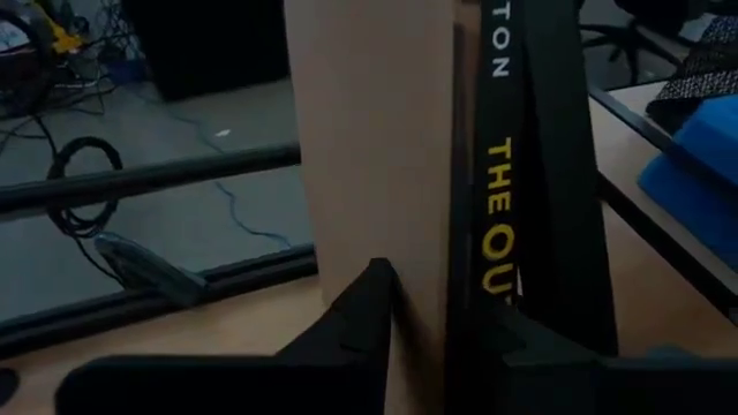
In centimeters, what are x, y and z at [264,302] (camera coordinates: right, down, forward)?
(-8.7, 7.4, 30.5)

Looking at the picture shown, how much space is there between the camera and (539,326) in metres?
0.066

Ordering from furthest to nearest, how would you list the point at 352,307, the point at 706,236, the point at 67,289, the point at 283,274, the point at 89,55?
1. the point at 89,55
2. the point at 67,289
3. the point at 283,274
4. the point at 706,236
5. the point at 352,307

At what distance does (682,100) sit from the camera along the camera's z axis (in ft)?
0.792

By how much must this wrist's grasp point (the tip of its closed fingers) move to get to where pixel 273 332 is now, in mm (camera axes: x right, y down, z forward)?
(-86, 75, 180)

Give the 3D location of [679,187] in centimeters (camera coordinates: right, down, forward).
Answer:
(15.9, -1.2, 19.0)

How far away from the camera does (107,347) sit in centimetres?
27.4

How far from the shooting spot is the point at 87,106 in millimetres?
1617

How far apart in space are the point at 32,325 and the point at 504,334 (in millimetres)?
344

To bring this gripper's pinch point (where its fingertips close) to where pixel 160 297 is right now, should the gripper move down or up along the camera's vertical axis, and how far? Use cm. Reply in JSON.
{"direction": "down", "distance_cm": 4.8}

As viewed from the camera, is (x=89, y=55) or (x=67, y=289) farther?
(x=89, y=55)

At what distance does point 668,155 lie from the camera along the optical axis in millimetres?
192

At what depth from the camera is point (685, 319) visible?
12.54 inches

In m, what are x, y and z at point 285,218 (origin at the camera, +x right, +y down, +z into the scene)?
(-0.298, 0.024, 1.289)

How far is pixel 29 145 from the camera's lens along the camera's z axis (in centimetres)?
144.4

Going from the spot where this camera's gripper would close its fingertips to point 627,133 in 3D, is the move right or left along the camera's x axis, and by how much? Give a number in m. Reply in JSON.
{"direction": "right", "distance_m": 0.157}

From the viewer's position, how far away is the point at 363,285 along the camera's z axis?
85mm

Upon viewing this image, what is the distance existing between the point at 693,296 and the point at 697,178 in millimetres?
222

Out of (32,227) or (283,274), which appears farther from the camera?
(32,227)

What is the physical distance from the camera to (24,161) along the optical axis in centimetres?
138.8

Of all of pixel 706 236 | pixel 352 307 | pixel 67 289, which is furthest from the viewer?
pixel 67 289

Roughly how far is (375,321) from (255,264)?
0.262 meters

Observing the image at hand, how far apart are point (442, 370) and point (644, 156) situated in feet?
0.721

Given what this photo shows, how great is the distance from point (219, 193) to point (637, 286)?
1285 millimetres

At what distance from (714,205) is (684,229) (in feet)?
0.065

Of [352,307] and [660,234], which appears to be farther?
[660,234]

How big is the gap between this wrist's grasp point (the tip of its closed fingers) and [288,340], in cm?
20.7
